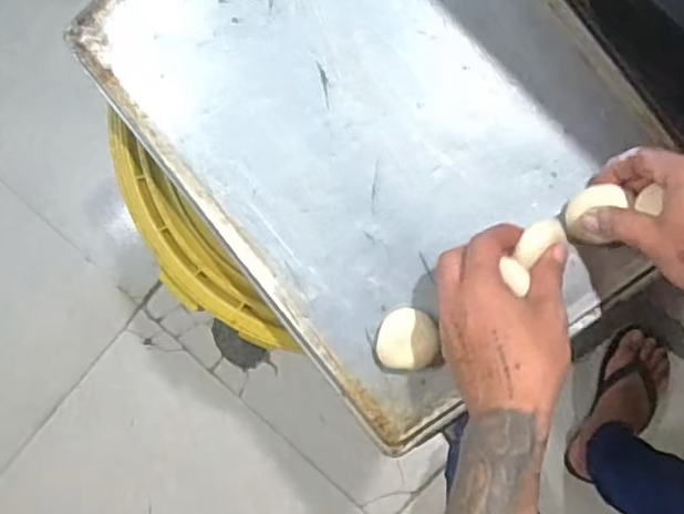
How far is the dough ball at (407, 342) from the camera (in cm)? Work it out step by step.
Edges: (374, 339), (440, 339)
Actual span ≈ 5.4 cm
Span in pixels = 440 − 374 = 66 px
Focal length ≈ 650 px
Depth = focal length × actual span / span in pixels = 650 × 5.4 / 66 = 53.2 cm
